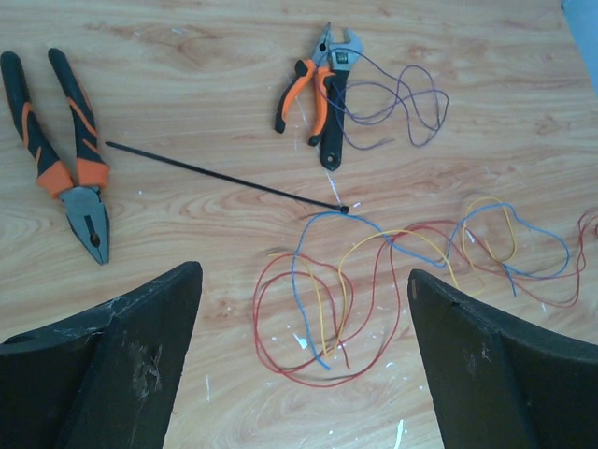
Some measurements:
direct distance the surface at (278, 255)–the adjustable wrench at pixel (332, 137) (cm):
14.8
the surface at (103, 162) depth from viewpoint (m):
0.317
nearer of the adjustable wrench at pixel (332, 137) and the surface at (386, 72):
adjustable wrench at pixel (332, 137)
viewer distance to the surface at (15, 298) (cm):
28.5
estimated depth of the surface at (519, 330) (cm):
8.4
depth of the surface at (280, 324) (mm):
351
